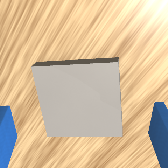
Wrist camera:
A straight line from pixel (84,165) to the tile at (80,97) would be 6.8 cm long.
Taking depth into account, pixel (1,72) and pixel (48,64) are 3.9 cm apart.
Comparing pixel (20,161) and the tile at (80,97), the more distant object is pixel (20,161).
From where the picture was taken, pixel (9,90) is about 16.0 cm away.
